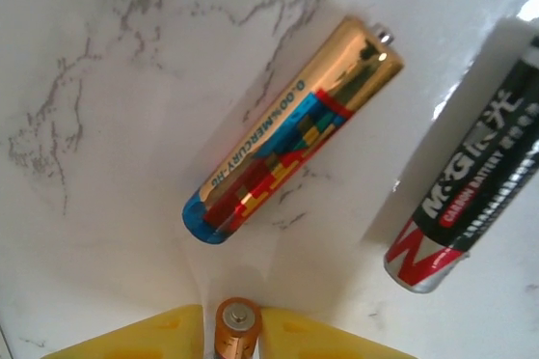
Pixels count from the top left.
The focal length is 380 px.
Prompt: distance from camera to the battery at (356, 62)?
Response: The depth is 4.6 cm.

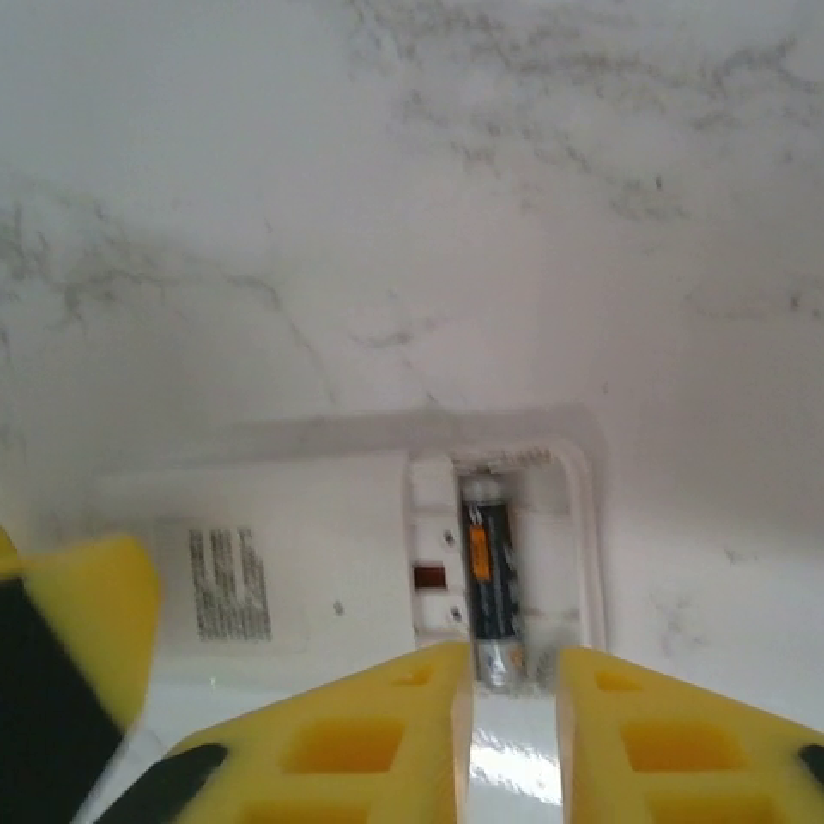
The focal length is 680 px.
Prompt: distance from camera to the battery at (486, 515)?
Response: The depth is 13.7 cm.

